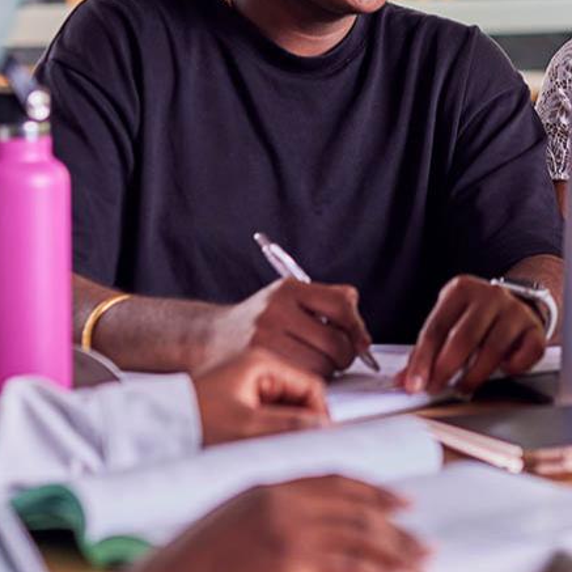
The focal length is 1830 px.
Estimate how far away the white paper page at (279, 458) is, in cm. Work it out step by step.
Edges: (85, 519), (434, 437)
Real size ~ 22.8 cm
Apparent size = sqrt((434 - 85)**2 + (519 - 437)**2) = 359 px
Distance = focal length * real size / apparent size = 1830 * 22.8 / 359 = 116.2 cm
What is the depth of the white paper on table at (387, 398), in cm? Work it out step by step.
Edges: (327, 388), (561, 353)
Real size ~ 19.6 cm
Apparent size = sqrt((561 - 327)**2 + (388 - 353)**2) = 237 px
Distance = focal length * real size / apparent size = 1830 * 19.6 / 237 = 151.3 cm
